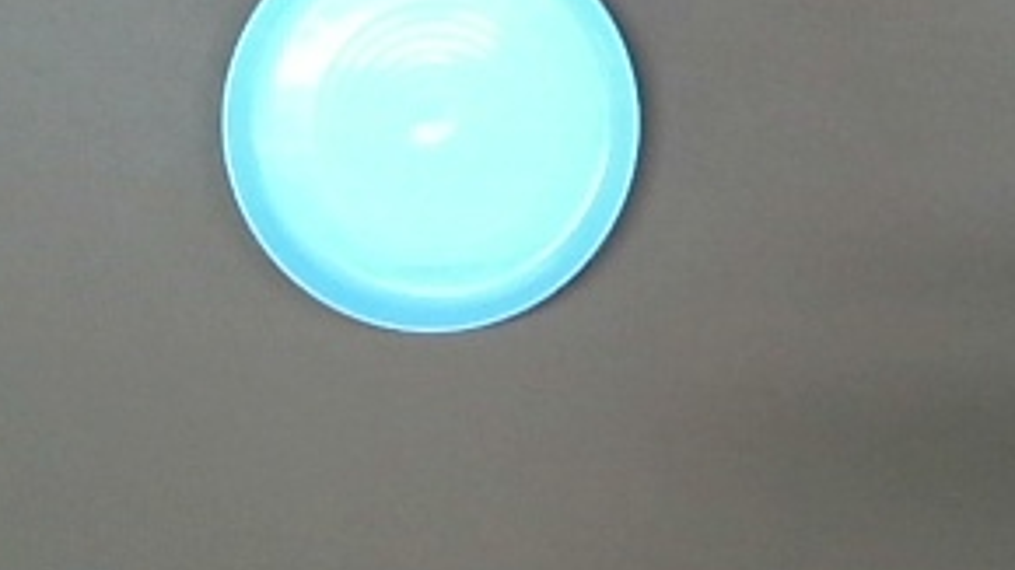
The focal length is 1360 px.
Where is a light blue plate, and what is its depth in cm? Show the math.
Location: (432, 82)
Endpoints: (222, 124), (638, 124)
Span in pixels = 638 - 222 = 416 px
Real span ~ 18.6 cm
Depth = focal length * real span / span in pixels = 1360 * 18.6 / 416 = 60.8 cm
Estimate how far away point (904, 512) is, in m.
0.620
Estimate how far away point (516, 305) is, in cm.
60.4
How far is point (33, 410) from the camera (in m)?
0.626
